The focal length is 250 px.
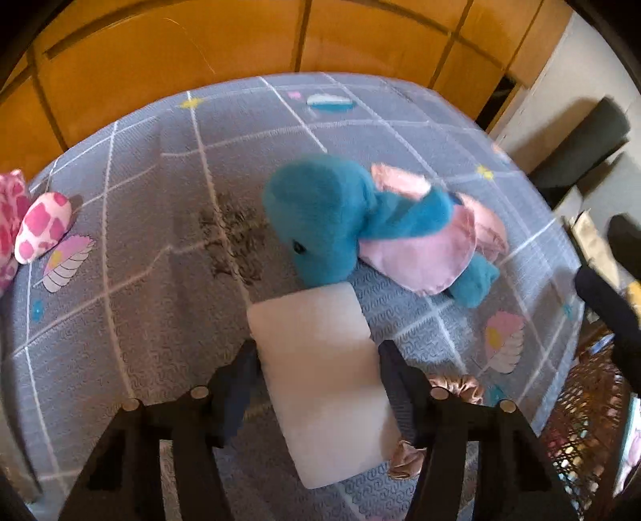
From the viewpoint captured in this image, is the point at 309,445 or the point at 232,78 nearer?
the point at 309,445

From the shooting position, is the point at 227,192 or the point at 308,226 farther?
the point at 227,192

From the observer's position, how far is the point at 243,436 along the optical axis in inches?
4.06

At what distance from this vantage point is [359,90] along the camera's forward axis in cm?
28.6

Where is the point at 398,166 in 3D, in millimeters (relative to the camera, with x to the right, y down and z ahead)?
(78, -110, 215)

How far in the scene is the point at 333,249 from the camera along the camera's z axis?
11.4 centimetres

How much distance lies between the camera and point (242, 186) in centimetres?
17.1

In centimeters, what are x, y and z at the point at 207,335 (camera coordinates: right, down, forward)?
(-6.1, 3.0, 12.3)

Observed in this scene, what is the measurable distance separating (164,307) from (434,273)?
15.3cm

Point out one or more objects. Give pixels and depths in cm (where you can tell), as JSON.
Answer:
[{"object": "wicker chair", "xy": [580, 420]}, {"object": "satin scrunchie", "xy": [457, 386]}, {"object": "grey patterned cloth", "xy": [140, 240], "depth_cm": 13.8}, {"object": "pink spotted plush", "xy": [36, 224]}, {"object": "white foam block", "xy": [320, 380], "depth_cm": 10.6}]

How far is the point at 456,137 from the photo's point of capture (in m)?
0.283

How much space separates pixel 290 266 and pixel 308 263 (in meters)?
0.027

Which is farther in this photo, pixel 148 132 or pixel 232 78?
pixel 232 78

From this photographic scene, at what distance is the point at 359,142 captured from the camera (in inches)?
8.65

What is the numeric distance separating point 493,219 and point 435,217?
0.110m

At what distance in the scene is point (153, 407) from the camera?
6.4 cm

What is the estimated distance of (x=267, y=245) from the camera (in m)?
0.153
